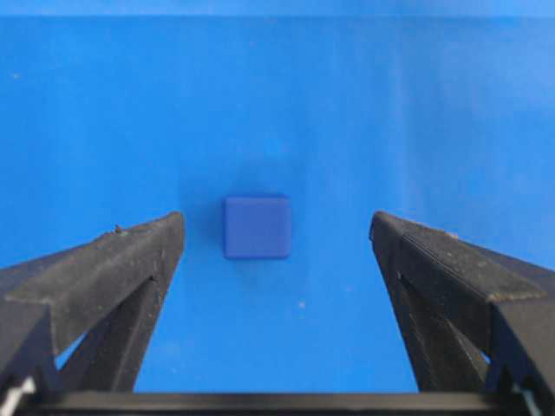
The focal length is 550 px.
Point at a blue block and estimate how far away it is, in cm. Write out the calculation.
Location: (257, 225)
Edges: (223, 227), (290, 227)
Size in the image = 290 - 223 = 67 px
True size ≈ 3.8 cm
Depth = focal length * true size / size in the image = 550 * 3.8 / 67 = 31.2 cm
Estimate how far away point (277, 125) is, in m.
0.356
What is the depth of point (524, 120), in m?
0.361
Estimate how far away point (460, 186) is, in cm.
36.2
